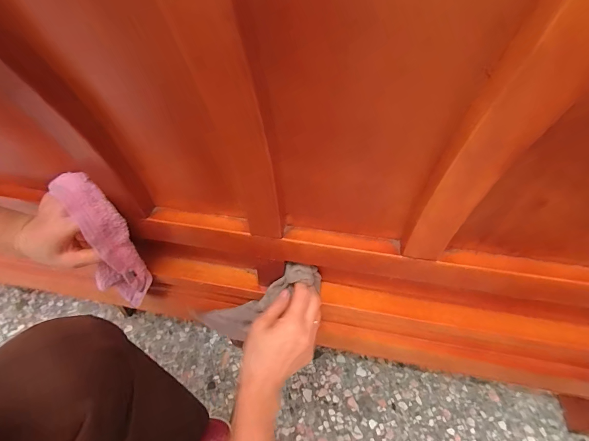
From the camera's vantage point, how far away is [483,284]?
35.4cm

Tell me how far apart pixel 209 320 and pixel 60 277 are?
0.293 meters

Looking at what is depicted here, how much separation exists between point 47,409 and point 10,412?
0.090 feet

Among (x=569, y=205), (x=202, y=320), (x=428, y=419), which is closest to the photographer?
(x=569, y=205)

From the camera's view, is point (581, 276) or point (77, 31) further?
point (581, 276)

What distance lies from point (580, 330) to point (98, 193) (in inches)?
24.51

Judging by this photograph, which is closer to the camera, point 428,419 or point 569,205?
point 569,205

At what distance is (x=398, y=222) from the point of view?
33.5 centimetres

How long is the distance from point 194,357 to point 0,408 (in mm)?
503

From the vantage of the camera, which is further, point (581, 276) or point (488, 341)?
point (488, 341)

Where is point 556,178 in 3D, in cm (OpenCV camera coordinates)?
(20.8, -3.3, 24.8)

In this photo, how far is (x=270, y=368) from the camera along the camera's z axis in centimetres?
36.1

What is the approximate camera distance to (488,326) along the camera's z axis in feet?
1.367

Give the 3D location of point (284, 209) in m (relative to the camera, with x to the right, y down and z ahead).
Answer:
(-0.011, -0.012, 0.366)

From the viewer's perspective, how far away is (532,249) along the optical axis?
33.0cm

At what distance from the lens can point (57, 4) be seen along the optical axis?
0.266m

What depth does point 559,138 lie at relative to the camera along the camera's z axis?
0.210 metres

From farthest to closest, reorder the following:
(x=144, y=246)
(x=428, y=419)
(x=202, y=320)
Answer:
(x=428, y=419) → (x=202, y=320) → (x=144, y=246)

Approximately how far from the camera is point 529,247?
0.329 metres

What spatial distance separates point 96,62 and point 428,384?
82.3cm

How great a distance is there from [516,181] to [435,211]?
6.5 centimetres

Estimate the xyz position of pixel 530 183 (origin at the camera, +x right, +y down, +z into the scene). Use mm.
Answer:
(194, -31, 257)

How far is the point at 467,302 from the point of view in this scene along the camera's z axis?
0.431 m
